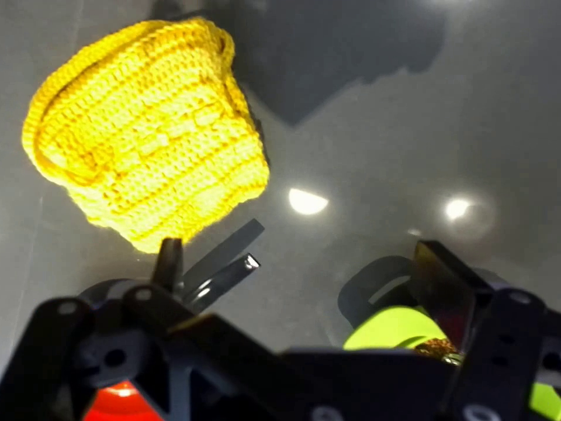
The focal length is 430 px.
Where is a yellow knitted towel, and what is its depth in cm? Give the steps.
Pixel: (141, 136)
Edge pixels: (95, 42), (210, 224)
Size in pixels = sqrt((210 - 95)^2 + (224 - 42)^2) = 215 px
Physical size ≈ 17.4 cm
Distance from the camera = focal length * physical size / size in pixels = 430 * 17.4 / 215 = 34.8 cm
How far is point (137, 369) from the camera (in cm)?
11.6
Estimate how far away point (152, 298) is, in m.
0.11
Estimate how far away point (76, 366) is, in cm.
9.7
